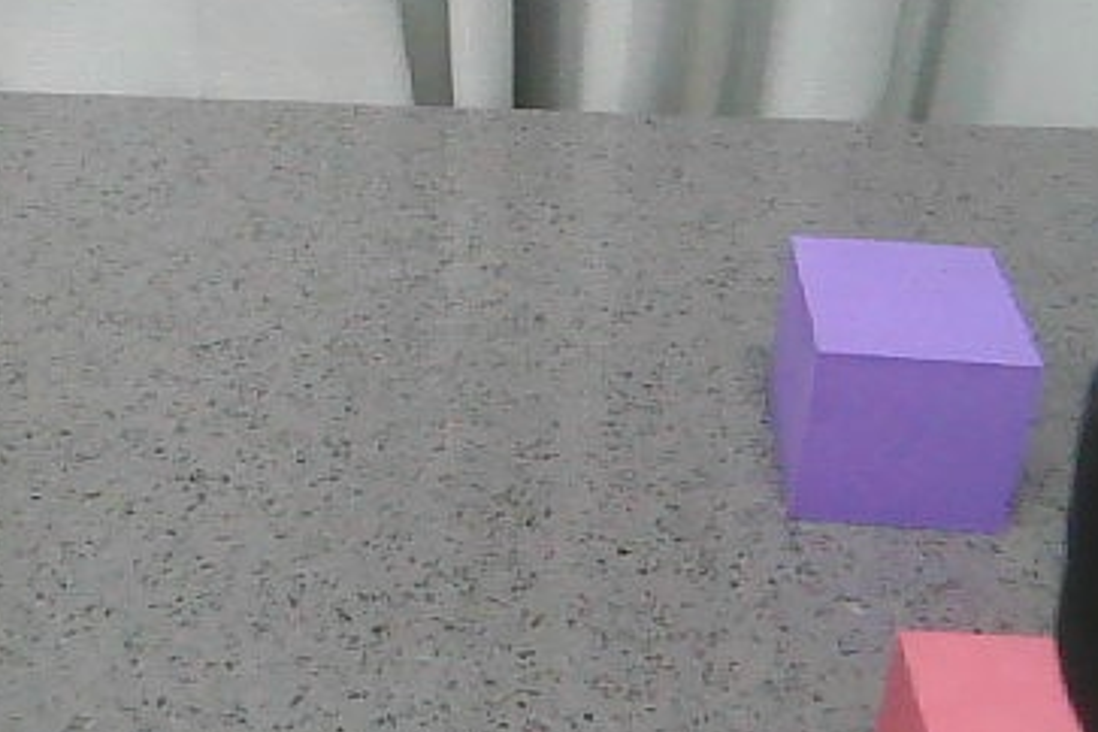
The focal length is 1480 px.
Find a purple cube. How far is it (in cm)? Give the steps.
Location: (905, 349)
Edges: (895, 525), (915, 244)
Span in the image = √((915 - 895)² + (525 - 244)²) = 282 px
Actual span ≈ 8.2 cm
Depth = focal length · actual span / span in the image = 1480 · 8.2 / 282 = 43.0 cm
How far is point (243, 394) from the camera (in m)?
0.47
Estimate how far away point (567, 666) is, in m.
0.38
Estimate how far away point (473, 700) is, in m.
0.37
